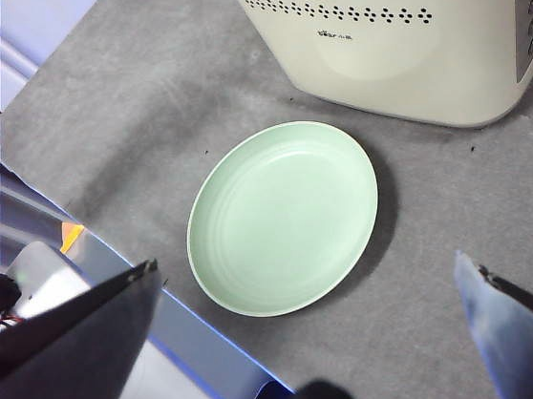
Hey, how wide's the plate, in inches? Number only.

7.7

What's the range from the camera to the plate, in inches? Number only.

16.5

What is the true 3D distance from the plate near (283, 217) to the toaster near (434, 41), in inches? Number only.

8.3

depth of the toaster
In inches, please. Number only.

11.6

